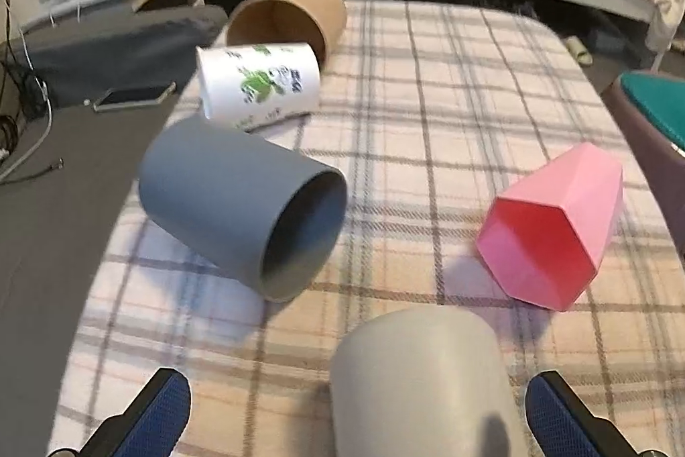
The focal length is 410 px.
To grasp the grey cup seen at (x=250, y=205), the gripper must open about 0.064 m.
Between the grey cup seen at (x=250, y=205) and the brown paper cup seen at (x=272, y=17), the greater distance from the camera belongs to the brown paper cup.
The estimated depth of the printed white cup seen at (x=250, y=86) from the camera is 0.250 m.
